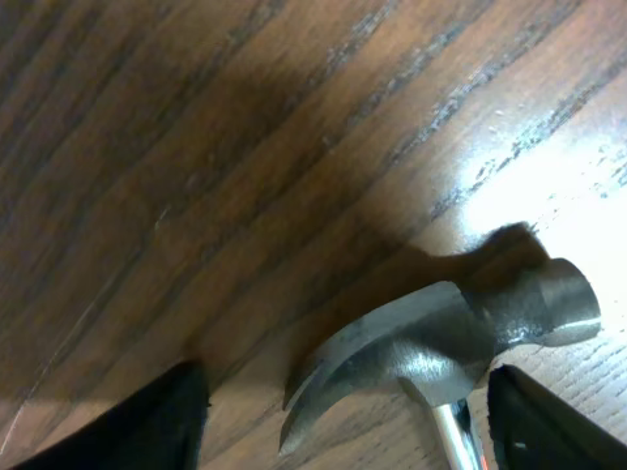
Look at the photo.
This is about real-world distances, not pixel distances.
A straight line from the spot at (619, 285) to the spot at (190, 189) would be nine centimetres long.
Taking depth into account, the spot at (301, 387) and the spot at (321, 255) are three centimetres apart.
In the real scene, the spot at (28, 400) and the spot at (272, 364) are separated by six centimetres, point to point.
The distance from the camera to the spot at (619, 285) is nine centimetres.
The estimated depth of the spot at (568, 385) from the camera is ten centimetres.
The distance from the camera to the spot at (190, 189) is eight centimetres.
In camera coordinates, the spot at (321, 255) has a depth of nine centimetres.
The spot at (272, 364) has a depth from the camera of ten centimetres.
